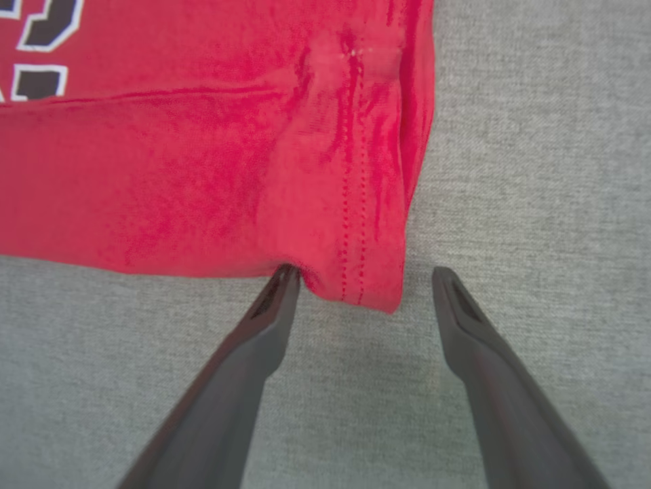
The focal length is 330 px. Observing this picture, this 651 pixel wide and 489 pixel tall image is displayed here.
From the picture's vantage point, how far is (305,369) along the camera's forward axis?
0.122 metres

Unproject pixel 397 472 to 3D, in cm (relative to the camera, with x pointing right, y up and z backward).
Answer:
(2.6, -8.2, -11.8)

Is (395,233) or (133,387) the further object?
(133,387)

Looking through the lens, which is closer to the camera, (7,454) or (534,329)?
(534,329)

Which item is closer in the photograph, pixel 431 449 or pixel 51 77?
pixel 431 449

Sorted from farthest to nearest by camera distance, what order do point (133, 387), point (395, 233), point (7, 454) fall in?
point (7, 454), point (133, 387), point (395, 233)

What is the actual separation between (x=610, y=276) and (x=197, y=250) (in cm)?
14.0

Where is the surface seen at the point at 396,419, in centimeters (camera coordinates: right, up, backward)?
(2.5, -6.2, -11.6)

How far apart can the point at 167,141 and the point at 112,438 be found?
12.6cm

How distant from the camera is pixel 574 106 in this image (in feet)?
0.329

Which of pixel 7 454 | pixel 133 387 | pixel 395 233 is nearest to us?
pixel 395 233

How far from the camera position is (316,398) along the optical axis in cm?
12.2

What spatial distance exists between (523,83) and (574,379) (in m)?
0.099

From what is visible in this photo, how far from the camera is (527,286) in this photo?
0.341ft

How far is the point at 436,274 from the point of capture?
0.099 m

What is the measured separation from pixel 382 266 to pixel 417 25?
0.253 feet

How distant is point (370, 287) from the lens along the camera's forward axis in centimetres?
9.8

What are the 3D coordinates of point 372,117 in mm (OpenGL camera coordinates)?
(14, 38, -98)

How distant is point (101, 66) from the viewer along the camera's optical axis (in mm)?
134

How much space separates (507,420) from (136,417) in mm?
143

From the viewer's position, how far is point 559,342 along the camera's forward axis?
10.2cm

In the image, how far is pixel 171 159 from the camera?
127mm
